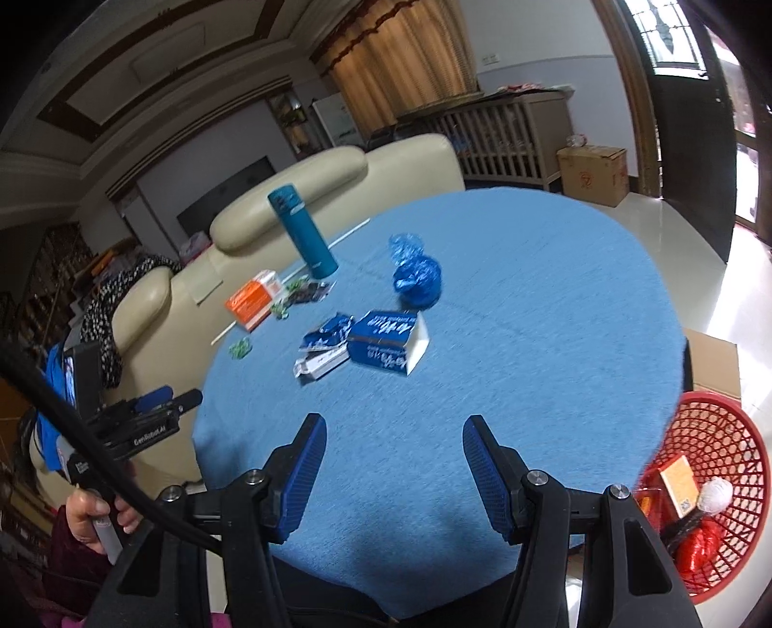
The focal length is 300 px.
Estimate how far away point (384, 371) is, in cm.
34.9
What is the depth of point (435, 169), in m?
0.896
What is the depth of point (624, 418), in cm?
19.0
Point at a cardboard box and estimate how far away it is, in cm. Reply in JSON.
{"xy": [392, 341], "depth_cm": 32.4}
